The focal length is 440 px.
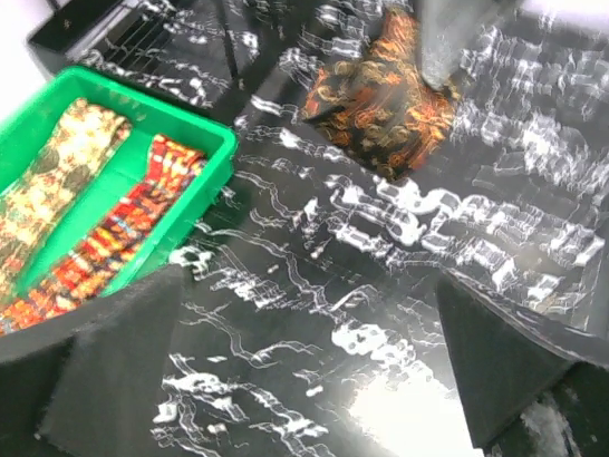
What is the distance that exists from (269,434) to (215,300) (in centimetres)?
13.5

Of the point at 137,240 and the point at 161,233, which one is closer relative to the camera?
the point at 161,233

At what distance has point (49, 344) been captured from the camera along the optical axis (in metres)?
0.079

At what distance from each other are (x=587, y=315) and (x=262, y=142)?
0.397m

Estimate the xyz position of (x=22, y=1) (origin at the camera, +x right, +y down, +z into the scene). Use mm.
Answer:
(-336, -271, 518)

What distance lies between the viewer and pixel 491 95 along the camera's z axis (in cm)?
55.7

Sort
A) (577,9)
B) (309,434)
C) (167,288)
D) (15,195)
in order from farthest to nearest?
(577,9) > (15,195) > (309,434) > (167,288)

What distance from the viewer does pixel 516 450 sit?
9.1 centimetres

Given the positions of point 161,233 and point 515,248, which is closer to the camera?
point 161,233

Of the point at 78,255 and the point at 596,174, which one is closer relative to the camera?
the point at 78,255

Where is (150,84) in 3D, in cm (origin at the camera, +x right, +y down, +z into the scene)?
(-20.8, -19.4, 58.4)

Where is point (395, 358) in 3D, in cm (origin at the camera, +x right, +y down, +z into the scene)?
(8.5, 12.1, 40.4)

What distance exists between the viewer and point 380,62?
0.758ft

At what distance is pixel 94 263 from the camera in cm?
44.0

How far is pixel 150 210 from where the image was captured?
0.468m

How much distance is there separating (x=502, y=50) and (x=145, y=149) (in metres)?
0.500

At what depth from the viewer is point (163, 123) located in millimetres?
495

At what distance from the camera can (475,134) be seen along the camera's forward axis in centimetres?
52.6

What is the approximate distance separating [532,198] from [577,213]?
4.9 cm

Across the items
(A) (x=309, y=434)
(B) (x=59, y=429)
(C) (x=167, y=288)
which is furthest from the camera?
(A) (x=309, y=434)

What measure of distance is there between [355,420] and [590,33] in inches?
24.60

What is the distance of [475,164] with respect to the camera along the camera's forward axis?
0.505 meters

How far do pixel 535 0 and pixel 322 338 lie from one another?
61.2 cm
